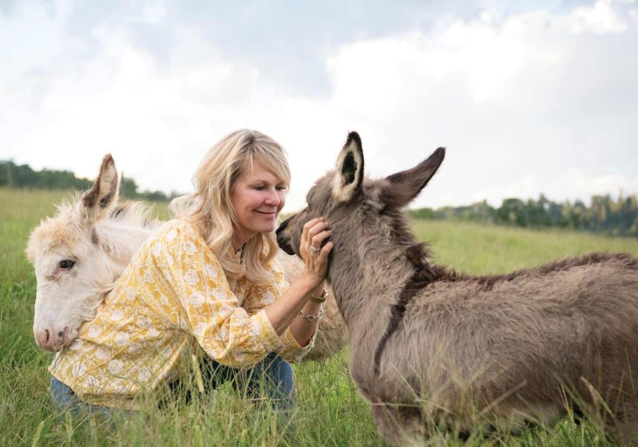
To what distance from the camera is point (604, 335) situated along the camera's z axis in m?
2.43

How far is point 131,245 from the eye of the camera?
15.0 feet

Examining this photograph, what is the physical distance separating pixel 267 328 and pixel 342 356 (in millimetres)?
2220

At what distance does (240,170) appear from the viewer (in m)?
3.73

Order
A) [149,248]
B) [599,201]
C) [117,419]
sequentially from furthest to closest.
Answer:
[599,201] → [149,248] → [117,419]

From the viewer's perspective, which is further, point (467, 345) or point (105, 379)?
point (105, 379)

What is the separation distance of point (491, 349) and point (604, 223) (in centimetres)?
4447

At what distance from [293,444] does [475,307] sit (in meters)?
1.25

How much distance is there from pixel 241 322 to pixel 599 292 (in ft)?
6.17

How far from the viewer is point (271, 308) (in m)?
3.31

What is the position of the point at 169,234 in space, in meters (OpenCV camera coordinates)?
(-0.96, 0.07, 3.54)

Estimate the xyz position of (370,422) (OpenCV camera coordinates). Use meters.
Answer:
(0.32, 1.23, 3.42)

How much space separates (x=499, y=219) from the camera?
28.8 m

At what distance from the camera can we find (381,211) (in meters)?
3.20

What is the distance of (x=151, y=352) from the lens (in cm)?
369

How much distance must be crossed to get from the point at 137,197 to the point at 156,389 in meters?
16.9

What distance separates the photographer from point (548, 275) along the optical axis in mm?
2717

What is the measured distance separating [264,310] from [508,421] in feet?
4.89

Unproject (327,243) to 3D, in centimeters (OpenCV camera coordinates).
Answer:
(5, 12, 324)

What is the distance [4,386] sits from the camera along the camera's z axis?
392 cm

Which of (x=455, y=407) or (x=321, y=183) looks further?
(x=321, y=183)

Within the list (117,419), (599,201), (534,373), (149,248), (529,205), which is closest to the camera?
(534,373)

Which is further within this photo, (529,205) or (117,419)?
(529,205)
